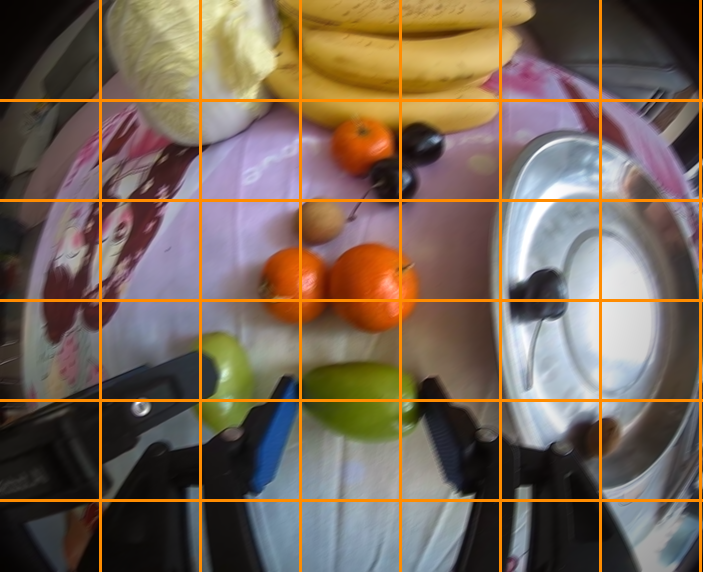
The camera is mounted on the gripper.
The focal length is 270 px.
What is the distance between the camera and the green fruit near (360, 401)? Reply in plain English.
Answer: From where the picture was taken, the green fruit near (360, 401) is about 4.0 inches away.
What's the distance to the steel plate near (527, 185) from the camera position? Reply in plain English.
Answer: The steel plate near (527, 185) sits 4.4 inches from the camera.
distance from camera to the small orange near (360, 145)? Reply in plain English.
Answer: The small orange near (360, 145) appears at a camera distance of 5.0 inches.
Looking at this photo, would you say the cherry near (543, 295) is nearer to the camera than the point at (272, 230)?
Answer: Yep
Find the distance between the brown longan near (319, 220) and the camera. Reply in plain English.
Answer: Measured from the camera, the brown longan near (319, 220) is 5.0 inches away.
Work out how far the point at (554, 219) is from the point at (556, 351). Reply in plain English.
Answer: Taking depth into account, the point at (554, 219) and the point at (556, 351) are 3.2 inches apart.
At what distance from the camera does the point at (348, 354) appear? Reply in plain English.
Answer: The range from the camera to the point at (348, 354) is 5.2 inches.
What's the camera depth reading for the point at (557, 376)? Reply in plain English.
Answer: The camera is separated from the point at (557, 376) by 4.6 inches.
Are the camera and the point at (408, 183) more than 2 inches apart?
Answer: Yep
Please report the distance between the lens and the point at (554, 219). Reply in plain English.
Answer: From where the picture was taken, the point at (554, 219) is about 5.1 inches away.
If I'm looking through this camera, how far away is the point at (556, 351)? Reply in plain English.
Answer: The camera's distance to the point at (556, 351) comes out to 4.7 inches.
